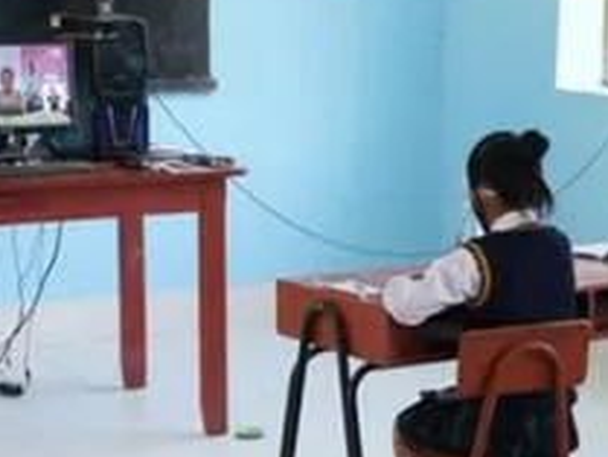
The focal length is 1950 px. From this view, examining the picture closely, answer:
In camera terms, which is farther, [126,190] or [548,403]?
[126,190]

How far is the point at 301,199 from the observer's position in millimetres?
7864

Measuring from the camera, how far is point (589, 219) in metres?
7.14

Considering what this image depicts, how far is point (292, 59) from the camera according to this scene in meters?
7.76

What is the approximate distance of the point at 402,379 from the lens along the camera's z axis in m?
6.43

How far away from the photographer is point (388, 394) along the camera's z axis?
6.18 metres

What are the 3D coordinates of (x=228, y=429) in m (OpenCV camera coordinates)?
(-0.22, 0.59, 5.69)

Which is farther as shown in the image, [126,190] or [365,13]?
[365,13]

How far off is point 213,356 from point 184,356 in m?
1.09

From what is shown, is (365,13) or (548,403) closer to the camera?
(548,403)

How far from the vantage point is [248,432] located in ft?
18.5

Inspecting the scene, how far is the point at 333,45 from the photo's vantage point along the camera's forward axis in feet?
25.7

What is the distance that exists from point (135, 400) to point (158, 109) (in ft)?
5.58

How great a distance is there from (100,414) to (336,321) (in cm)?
195

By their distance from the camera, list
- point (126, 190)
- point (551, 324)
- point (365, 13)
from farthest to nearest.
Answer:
point (365, 13), point (126, 190), point (551, 324)

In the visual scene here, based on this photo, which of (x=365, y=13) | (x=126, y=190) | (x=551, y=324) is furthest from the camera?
(x=365, y=13)

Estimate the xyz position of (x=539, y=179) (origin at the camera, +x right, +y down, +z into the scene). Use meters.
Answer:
(0.48, -0.10, 3.96)

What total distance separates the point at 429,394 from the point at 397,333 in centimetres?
16

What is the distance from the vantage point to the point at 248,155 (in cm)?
770

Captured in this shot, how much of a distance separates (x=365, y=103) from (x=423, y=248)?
0.68 metres

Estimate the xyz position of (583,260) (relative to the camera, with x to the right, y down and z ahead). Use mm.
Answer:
(648, 74, 4499)

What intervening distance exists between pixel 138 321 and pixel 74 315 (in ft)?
3.46

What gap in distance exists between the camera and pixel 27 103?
5.62m
